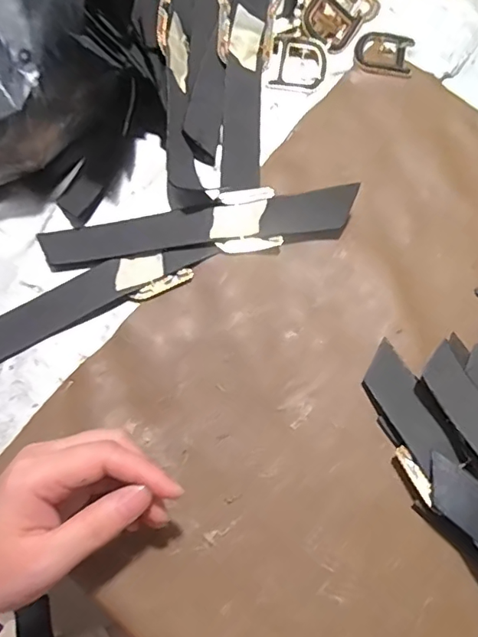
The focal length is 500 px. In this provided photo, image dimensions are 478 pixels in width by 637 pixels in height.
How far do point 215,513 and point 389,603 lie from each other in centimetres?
11.8

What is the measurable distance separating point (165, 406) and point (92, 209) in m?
0.159

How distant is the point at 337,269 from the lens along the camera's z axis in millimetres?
366

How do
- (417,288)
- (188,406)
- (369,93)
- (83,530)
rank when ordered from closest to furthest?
1. (83,530)
2. (188,406)
3. (417,288)
4. (369,93)

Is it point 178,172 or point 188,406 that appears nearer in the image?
point 188,406

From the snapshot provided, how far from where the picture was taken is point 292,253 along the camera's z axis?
1.205 ft

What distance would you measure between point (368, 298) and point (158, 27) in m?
0.248

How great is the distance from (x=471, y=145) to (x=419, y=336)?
17.7 centimetres

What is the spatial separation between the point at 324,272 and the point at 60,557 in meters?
0.243

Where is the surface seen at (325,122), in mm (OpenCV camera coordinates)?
(70, -158, 404)

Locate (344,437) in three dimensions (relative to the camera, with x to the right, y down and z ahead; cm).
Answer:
(7.0, 7.9, 33.3)

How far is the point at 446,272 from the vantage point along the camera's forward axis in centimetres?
38.0

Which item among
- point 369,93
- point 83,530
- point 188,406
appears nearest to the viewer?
point 83,530

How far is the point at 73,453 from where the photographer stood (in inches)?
10.26

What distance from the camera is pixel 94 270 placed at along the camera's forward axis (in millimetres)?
358

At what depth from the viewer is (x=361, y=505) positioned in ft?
1.054

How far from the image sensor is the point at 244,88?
16.28 inches

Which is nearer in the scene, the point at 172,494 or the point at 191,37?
the point at 172,494

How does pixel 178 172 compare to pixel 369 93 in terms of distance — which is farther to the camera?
pixel 369 93

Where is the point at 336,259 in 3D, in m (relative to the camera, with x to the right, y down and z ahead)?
(0.071, -0.043, 0.368)

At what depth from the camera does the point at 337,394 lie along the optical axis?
0.339 metres

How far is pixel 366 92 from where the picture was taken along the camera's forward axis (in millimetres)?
413

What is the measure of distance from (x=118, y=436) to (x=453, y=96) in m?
0.380
